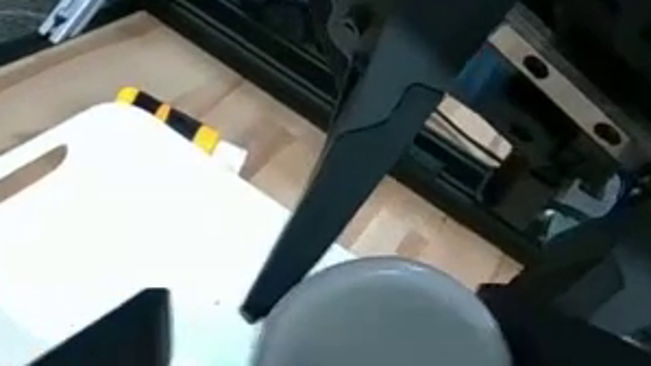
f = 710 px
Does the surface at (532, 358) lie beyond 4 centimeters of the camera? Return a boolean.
True
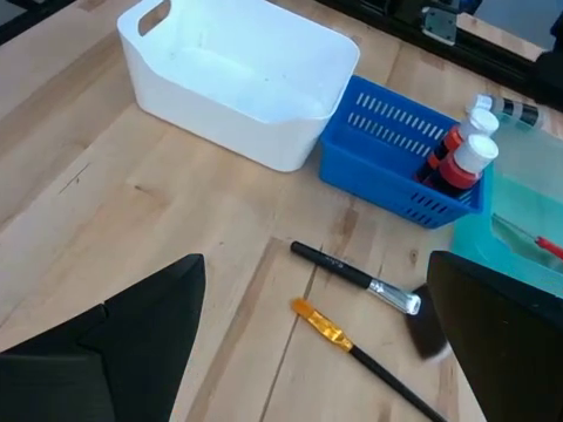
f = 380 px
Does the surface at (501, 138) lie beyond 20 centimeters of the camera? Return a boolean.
True
